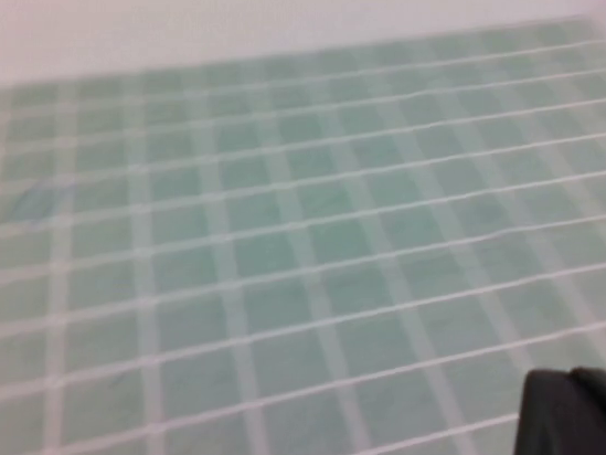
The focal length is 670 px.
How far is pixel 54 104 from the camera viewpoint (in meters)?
0.523

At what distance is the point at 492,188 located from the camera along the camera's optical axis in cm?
46.4

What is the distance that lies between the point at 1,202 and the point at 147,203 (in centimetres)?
9.5

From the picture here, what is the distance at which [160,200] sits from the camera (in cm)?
44.9

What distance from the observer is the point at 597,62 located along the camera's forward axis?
1.895 ft

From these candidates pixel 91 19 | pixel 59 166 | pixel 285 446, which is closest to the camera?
pixel 285 446

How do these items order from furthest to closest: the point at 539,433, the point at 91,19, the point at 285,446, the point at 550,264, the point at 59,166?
the point at 91,19 > the point at 59,166 > the point at 550,264 > the point at 285,446 > the point at 539,433

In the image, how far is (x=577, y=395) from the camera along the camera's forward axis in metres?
0.102

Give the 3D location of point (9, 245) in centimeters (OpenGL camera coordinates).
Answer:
(-18.2, -1.1, -41.9)

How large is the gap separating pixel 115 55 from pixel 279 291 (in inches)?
10.67

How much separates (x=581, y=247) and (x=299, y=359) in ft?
0.646

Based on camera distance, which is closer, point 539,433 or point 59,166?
point 539,433

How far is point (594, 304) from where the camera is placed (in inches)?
15.51

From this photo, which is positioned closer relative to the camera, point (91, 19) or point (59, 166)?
point (59, 166)

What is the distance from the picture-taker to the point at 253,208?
0.445 meters

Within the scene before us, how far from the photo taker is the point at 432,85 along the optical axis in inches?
21.61

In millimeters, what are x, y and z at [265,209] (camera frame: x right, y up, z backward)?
(-25, 12, -445)

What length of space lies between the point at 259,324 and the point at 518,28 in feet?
1.312

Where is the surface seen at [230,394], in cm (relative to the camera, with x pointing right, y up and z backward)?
(-3.8, -8.7, -34.7)

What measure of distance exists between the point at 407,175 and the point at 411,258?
3.13 inches

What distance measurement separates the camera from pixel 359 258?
41.5 centimetres

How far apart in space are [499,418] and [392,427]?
0.055 metres
